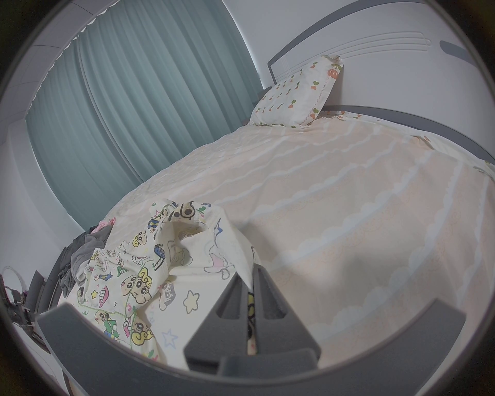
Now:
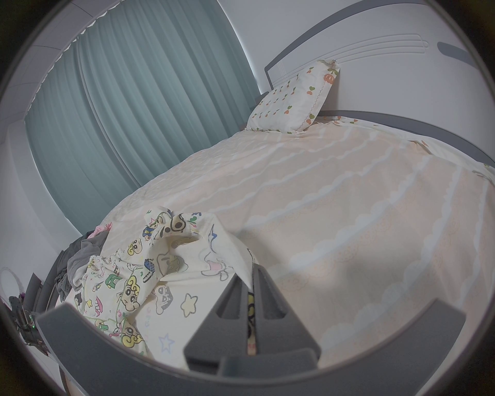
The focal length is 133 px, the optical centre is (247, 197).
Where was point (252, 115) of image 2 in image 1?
[255, 109]
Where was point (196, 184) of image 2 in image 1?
[201, 177]
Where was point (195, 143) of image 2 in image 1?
[198, 139]
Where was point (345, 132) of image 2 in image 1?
[349, 127]
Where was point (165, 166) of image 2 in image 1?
[167, 161]
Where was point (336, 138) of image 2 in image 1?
[340, 132]
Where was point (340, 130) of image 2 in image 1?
[344, 124]
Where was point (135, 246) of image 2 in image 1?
[140, 238]
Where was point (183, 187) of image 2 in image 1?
[188, 180]
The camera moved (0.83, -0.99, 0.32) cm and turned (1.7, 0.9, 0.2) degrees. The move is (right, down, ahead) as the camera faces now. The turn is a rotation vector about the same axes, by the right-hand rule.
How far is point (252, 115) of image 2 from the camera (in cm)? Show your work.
In image 1: (255, 109)
Lens distortion: too large to triangulate
Depth by eye ≈ 86.0 cm
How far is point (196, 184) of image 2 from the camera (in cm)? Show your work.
In image 1: (201, 177)
Lens distortion: small
Corrected for the turn = (201, 177) rotated by (-1.7, -0.9, -0.2) degrees = (199, 181)
Parallax in x = 199 - 196 = 3 px, too small to triangulate
Depth by eye ≈ 40.2 cm
